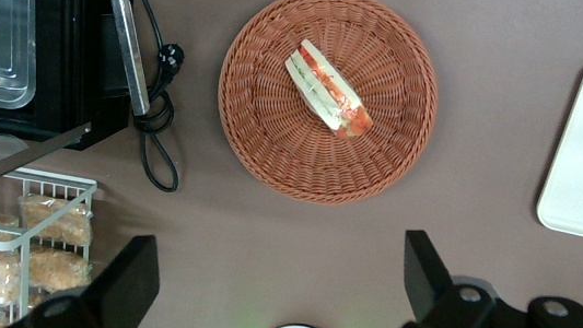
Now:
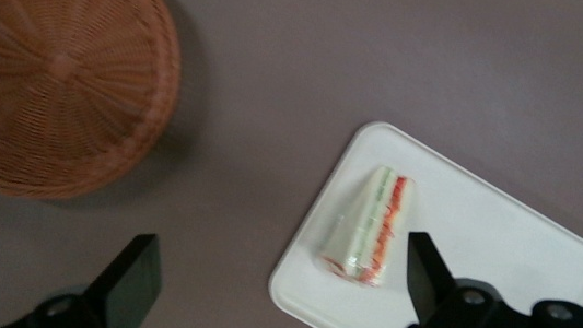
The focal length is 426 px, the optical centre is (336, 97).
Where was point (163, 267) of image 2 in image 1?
[447, 223]
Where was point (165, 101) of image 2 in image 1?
[429, 99]
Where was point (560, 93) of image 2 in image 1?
out of view
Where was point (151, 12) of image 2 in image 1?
[396, 31]
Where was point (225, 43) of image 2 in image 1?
[449, 33]
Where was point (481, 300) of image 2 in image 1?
on the gripper
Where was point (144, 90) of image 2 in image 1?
[398, 94]
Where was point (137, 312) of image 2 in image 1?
on the gripper
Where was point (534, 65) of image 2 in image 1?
out of view
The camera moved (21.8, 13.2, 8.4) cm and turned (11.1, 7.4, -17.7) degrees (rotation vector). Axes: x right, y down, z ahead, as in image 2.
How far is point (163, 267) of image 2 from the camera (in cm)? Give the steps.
Match in image 1: (447, 223)
Lens distortion: small
Corrected for the turn = (447, 223) rotated by (-11.1, -7.4, 17.7) degrees = (338, 337)
Disparity in x = 338 - 163 = 175 px
Pixels from centre = 338 - 336 = 2 px
Depth = (focal length * move right - pixels from centre * move ahead) / disparity = (426 * 21.8 - 2 * 8.4) / 175 = (9286.8 - 16.8) / 175 = 9270 / 175 = 53.0 cm
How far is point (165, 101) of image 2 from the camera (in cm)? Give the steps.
Match in image 1: (429, 99)
Lens distortion: small
Corrected for the turn = (429, 99) rotated by (-11.1, -7.4, 17.7) degrees = (357, 201)
Disparity in x = 357 - 165 = 192 px
Pixels from centre = 357 - 336 = 21 px
Depth = (focal length * move right - pixels from centre * move ahead) / disparity = (426 * 21.8 - 21 * 8.4) / 192 = (9286.8 - 176.4) / 192 = 9110.4 / 192 = 47.4 cm
